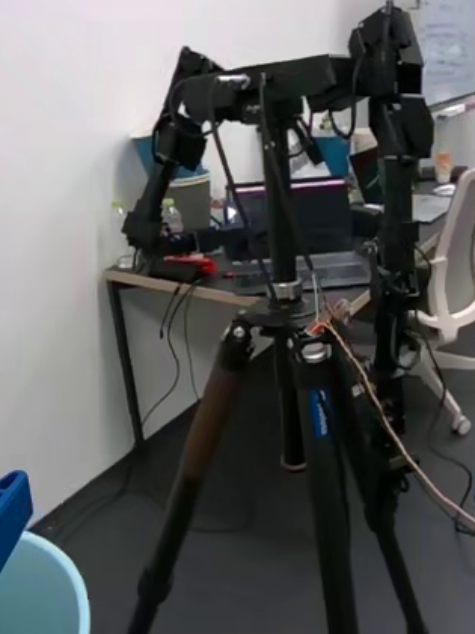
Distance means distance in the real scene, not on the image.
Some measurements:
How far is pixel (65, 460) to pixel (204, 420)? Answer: Around 1.16 meters, point to point.
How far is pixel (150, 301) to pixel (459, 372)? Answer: Around 1.31 meters, point to point.
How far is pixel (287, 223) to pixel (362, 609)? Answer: Around 1.15 meters, point to point.
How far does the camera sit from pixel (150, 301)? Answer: I'd say 2.00 meters.
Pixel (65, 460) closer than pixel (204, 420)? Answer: No.
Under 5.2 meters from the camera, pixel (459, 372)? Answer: Yes.
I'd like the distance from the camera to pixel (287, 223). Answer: It's about 0.67 meters away.
